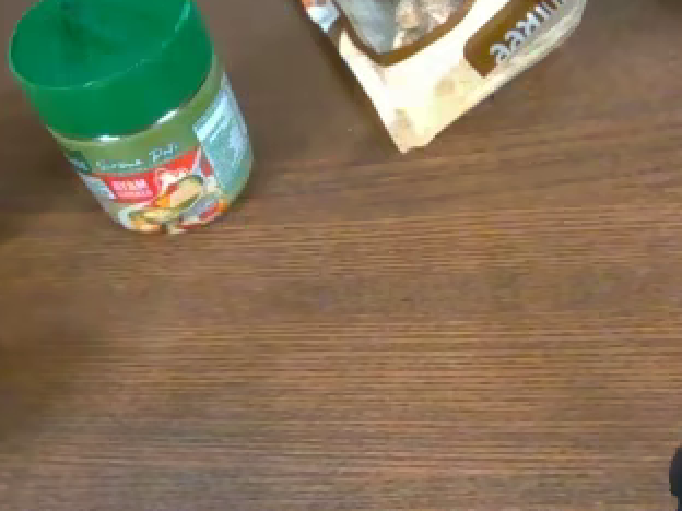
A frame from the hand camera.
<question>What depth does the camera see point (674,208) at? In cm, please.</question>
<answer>25.2 cm.</answer>
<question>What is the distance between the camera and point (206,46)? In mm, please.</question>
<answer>238 mm.</answer>
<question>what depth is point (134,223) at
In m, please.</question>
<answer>0.277 m.</answer>
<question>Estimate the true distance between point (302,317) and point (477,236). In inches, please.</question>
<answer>2.7 in.</answer>
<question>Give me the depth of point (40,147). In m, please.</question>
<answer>0.328 m.</answer>
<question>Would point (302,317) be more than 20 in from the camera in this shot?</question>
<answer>No.</answer>
